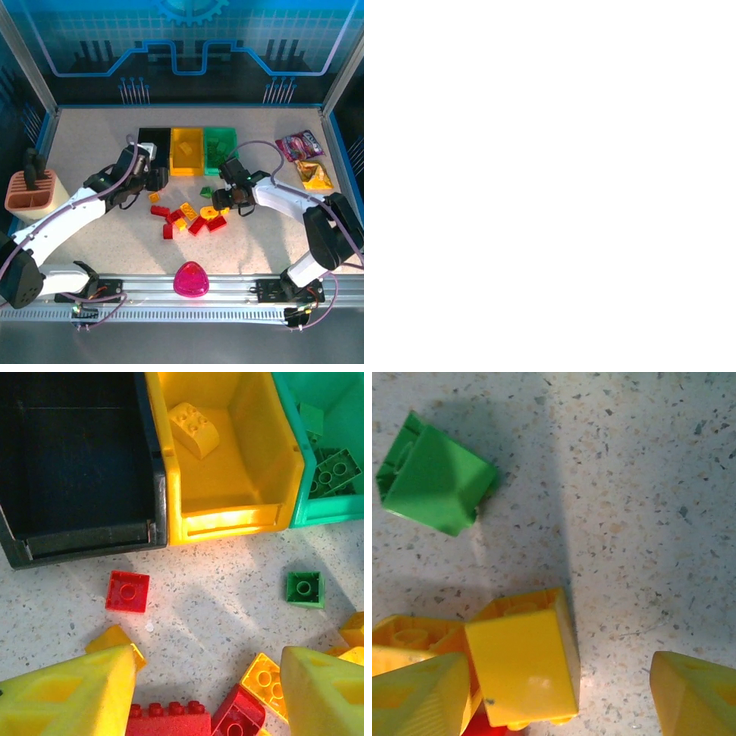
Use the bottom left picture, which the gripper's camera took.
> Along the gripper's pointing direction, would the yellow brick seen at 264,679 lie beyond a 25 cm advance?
No
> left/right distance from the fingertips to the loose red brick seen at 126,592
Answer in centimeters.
Left 6.6 cm
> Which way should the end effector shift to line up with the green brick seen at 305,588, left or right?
Right
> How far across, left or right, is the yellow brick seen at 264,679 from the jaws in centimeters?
Right 4.9 cm
